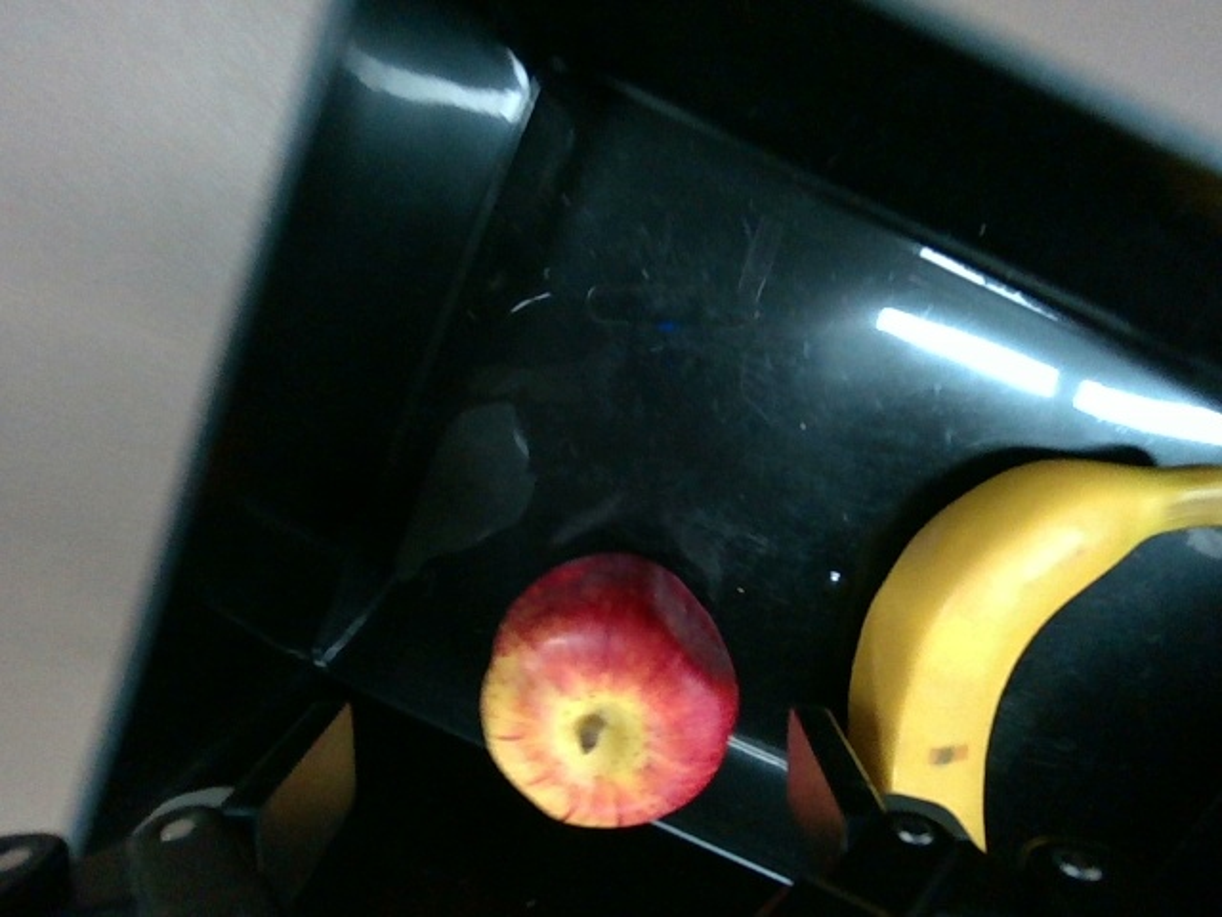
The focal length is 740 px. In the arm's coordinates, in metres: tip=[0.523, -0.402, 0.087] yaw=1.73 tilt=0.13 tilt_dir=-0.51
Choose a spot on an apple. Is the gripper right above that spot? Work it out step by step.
Apple: at (608, 698)
Going straight down, the gripper lands at: (582, 700)
Error right in the image ≈ 0.006 m
Error up in the image ≈ 0.001 m
Image right, in the arm's axes = (cos(yaw), sin(yaw)) = (cos(1.73), sin(1.73)) = (-0.159, 0.987)
Image up, in the arm's axes = (-sin(yaw), cos(yaw)) = (-0.987, -0.159)
Move = error right × image right + error up × image up = 0.006 × (-0.159, 0.987) + 0.001 × (-0.987, -0.159) = (-0.002, 0.006) m
Goal = tip + move = (0.523, -0.402) + (-0.002, 0.006) = (0.521, -0.396) m
Length of the move = √((-0.002)² + 0.006²) = 0.006 m
Lined up (within 0.02 m)? 0.006 < 0.02, so yes
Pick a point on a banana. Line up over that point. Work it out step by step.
Banana: at (982, 577)
Going straight down, the gripper lands at: (582, 700)
Error right in the image ≈ 0.107 m
Error up in the image ≈ 0.022 m
Image right, in the arm's axes = (cos(yaw), sin(yaw)) = (cos(1.73), sin(1.73)) = (-0.159, 0.987)
Image up, in the arm's axes = (-sin(yaw), cos(yaw)) = (-0.987, -0.159)
Move = error right × image right + error up × image up = 0.107 × (-0.159, 0.987) + 0.022 × (-0.987, -0.159) = (-0.039, 0.102) m
Goal = tip + move = (0.523, -0.402) + (-0.039, 0.102) = (0.484, -0.300) m
Length of the move = √((-0.039)² + 0.102²) = 0.109 m
Lined up to begin with (within 0.02 m)? 0.109 ≥ 0.02, so no
